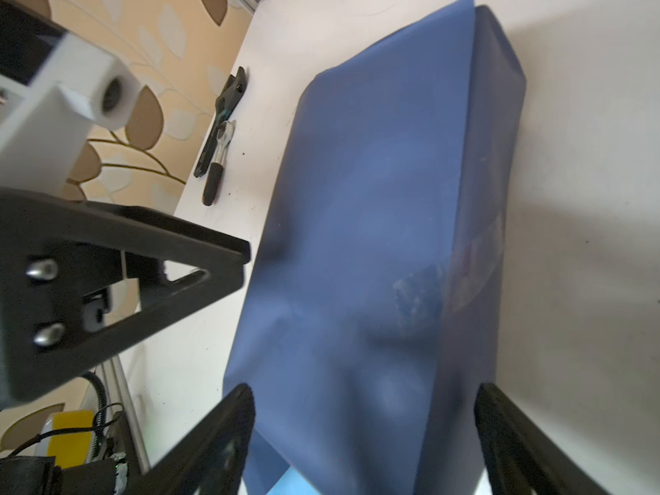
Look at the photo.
Less than 11 in from the camera: is that where the spot at pixel (165, 381) is?
=> no
How far off is the spot at pixel (548, 44) from the spot at pixel (88, 432)?
=> around 28.4 in
distance from camera to the spot at pixel (418, 476)?
=> around 3.6 in
